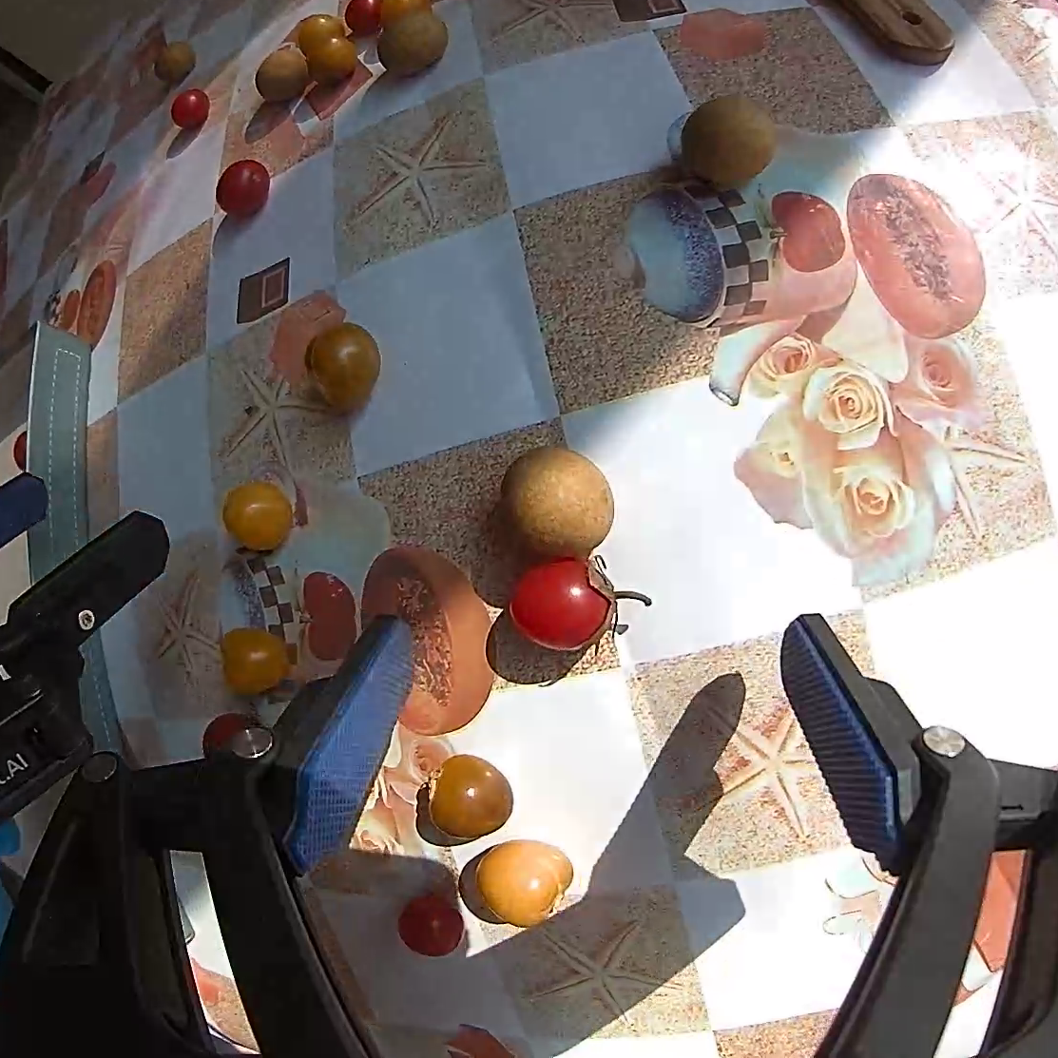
Input: Is the tan round fruit seen at (554,493) too wide to go between the gripper's fingers at their full opening of 4.6 centimetres? Write 1 for yes and 0 for no.
Output: 0
Input: In image coordinates, is the tan round fruit seen at (554,493) located right or left of the red tomato seen at (242,184)?
Output: right
Input: To bring the tan round fruit seen at (554,493) over to the red tomato seen at (242,184), does the robot need to move it down or up in the image?
Output: up
